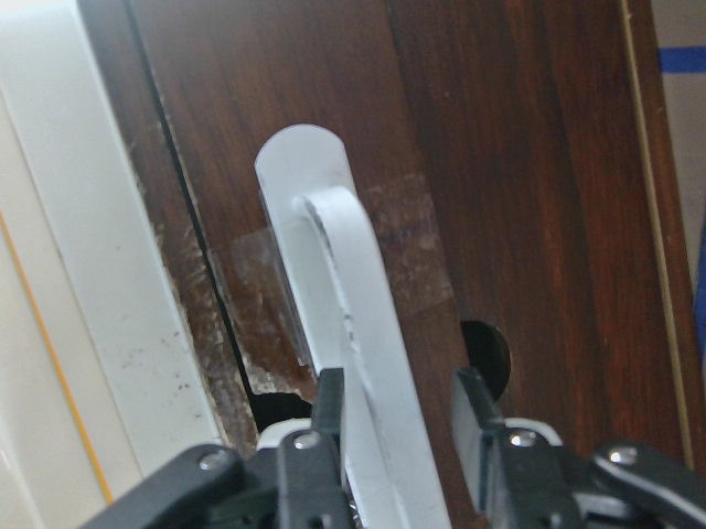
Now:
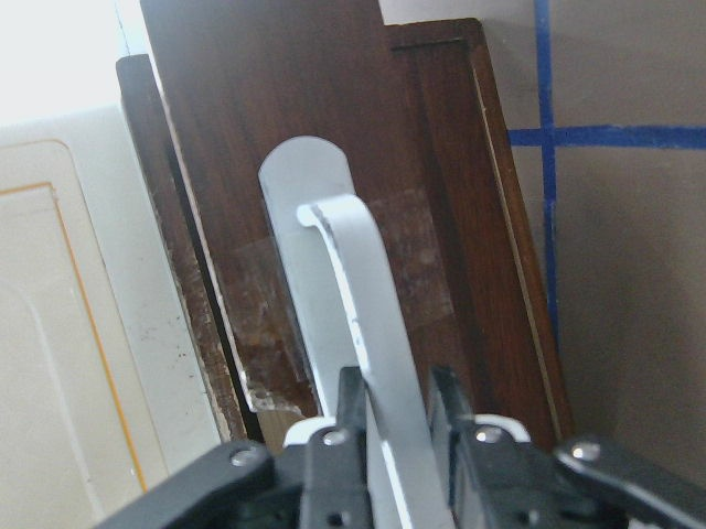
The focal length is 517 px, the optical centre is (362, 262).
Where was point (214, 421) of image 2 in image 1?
hidden
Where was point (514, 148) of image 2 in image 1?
[668, 76]
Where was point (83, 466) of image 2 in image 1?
out of view
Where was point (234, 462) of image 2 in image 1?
on the gripper
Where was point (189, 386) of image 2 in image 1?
[195, 429]
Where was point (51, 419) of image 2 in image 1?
out of view
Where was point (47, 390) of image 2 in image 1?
out of view
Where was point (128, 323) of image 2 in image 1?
[103, 343]
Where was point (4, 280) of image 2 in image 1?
out of view
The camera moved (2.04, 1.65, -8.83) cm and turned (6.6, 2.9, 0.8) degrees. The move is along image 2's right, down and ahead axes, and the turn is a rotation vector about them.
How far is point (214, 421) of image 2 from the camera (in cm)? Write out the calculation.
Same point in image 1: hidden, so can't triangulate
Depth ≈ 25.6 cm
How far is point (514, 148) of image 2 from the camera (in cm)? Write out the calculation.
Same point in image 1: (668, 76)
Lens distortion: small
Without the rotation = (668, 76) rotated by (-6.6, -2.9, -0.8) degrees = (622, 141)
Disparity in x = 622 − 514 = 108 px
Pixels from centre = 622 − 362 = 260 px
Depth = (focal length × move right − pixels from centre × move ahead) / disparity = (517 × 2.04 − 260 × (-8.83)) / 108 = (1054.68 − (-2295.8)) / 108 = 3350.48 / 108 = 31.0 cm
